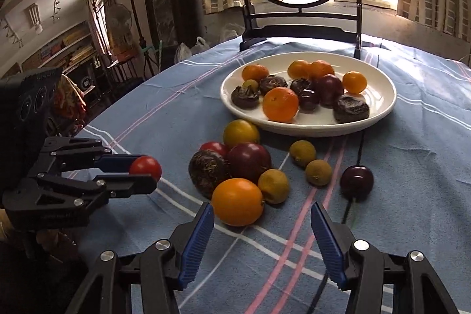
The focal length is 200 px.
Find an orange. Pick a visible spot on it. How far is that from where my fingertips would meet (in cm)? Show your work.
Where the fingertips would meet: at (264, 210), depth ~ 12.9 cm
Orange: at (237, 201), depth ~ 13.9 cm
Ahead = object depth - fingertip depth = 13.9 - 12.9 = 1.0 cm
Right of the fingertips ~ -1.9 cm
Down from the fingertips ~ -0.3 cm
Distance = sqrt(ahead**2 + right**2 + down**2) = sqrt(1.0**2 + (-1.9)**2 + (-0.3)**2) = 2.2 cm
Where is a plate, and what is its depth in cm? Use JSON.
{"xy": [379, 94], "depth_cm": 24.7}
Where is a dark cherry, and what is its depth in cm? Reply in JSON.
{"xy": [357, 180], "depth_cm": 14.8}
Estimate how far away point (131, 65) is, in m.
2.352
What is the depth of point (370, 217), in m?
0.142
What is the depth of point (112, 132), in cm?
30.1
